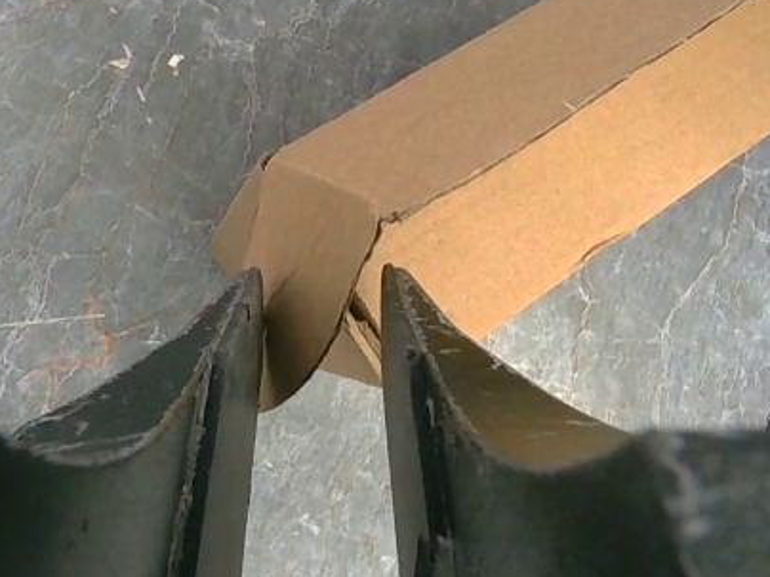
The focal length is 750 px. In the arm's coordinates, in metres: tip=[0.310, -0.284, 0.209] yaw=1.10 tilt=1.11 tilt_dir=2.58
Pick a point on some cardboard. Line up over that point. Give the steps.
Cardboard: at (578, 120)
Going straight down, the gripper lands at: (314, 290)
Error right in the picture ≈ 0.062 m
Error up in the picture ≈ 0.039 m
Picture right, in the arm's axes = (cos(yaw), sin(yaw)) = (cos(1.10), sin(1.10)) = (0.454, 0.891)
Picture up, in the arm's axes = (-sin(yaw), cos(yaw)) = (-0.891, 0.454)
Move = error right × picture right + error up × picture up = 0.062 × (0.454, 0.891) + 0.039 × (-0.891, 0.454) = (-0.007, 0.073) m
Target = tip + move = (0.310, -0.284) + (-0.007, 0.073) = (0.303, -0.211) m
Length of the move = √((-0.007)² + 0.073²) = 0.073 m
Lined up before moving (within 0.02 m)? 0.073 ≥ 0.02, so no
